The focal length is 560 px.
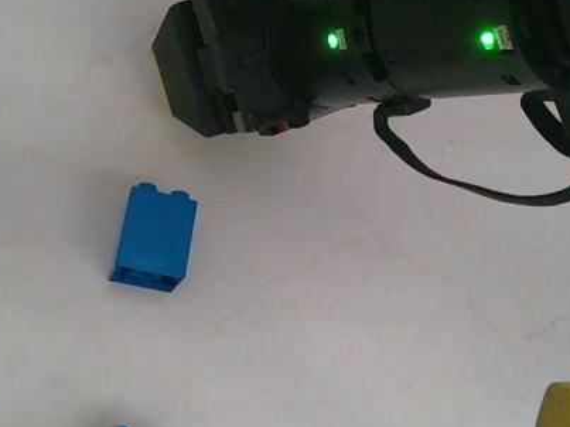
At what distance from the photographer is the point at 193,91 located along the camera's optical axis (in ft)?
0.784

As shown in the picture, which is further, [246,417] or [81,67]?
[81,67]

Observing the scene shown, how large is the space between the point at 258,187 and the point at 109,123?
0.285 feet

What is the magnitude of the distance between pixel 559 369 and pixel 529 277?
0.057 m

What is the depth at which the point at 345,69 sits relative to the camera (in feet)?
0.645

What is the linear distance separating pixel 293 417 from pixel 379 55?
0.179 meters

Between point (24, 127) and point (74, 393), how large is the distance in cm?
13.2

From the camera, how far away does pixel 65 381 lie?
240mm

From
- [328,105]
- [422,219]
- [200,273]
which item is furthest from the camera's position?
[422,219]

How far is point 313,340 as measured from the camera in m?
0.292

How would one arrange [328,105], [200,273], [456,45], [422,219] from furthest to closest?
[422,219] → [200,273] → [328,105] → [456,45]

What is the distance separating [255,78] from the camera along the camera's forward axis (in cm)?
21.9

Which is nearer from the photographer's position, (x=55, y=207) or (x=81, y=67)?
(x=55, y=207)

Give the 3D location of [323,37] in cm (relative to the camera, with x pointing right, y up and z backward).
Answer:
(1.3, 6.2, -19.6)

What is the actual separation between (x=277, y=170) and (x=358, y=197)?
0.052 m

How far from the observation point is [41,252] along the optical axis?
254 mm

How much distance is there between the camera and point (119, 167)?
28.3cm

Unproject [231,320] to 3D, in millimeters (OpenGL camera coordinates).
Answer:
(-27, -53, -278)

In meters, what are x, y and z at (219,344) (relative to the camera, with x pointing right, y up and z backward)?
(-0.032, -0.064, -0.272)

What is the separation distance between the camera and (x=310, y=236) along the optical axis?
31.2cm

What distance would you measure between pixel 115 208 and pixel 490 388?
0.757ft

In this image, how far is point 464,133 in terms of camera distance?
0.383 metres

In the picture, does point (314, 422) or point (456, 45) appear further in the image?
point (314, 422)
